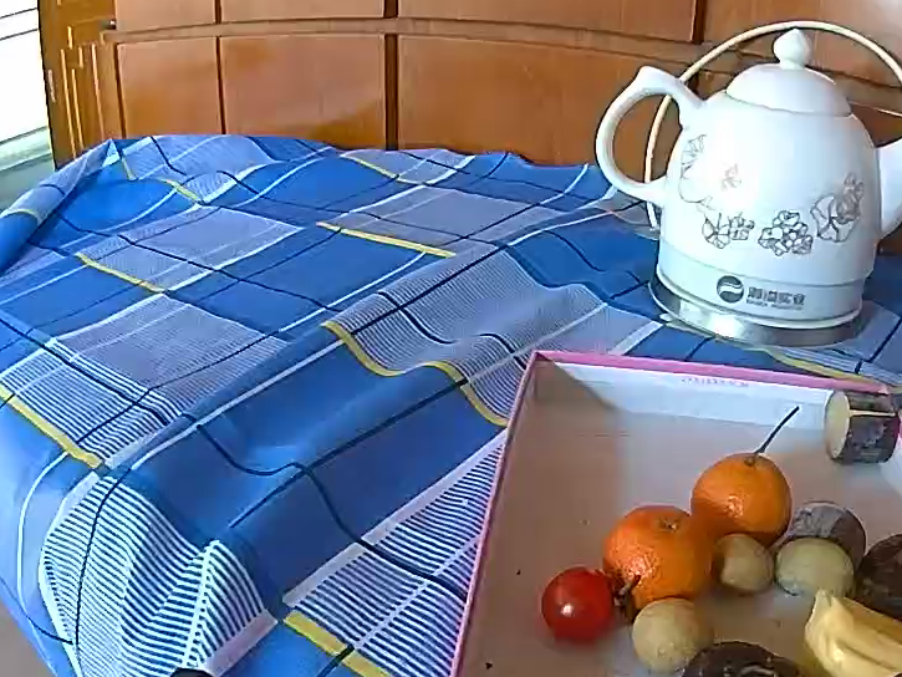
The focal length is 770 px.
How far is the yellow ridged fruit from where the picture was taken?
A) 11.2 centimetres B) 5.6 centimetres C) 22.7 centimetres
C
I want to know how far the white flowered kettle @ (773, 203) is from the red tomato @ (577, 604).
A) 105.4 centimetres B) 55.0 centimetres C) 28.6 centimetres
C
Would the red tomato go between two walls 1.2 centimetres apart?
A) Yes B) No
B
